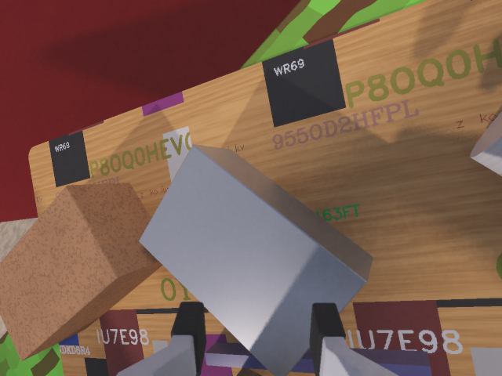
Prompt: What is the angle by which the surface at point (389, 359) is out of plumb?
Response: around 0 deg

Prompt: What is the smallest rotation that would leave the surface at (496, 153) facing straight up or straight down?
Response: around 61 deg

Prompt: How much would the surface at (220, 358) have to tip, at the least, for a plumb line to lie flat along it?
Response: around 89 deg

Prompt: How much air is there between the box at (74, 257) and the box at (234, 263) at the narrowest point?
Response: around 0.02 m

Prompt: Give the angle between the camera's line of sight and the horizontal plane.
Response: around 66 deg

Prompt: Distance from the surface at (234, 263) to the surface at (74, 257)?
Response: around 0.14 m

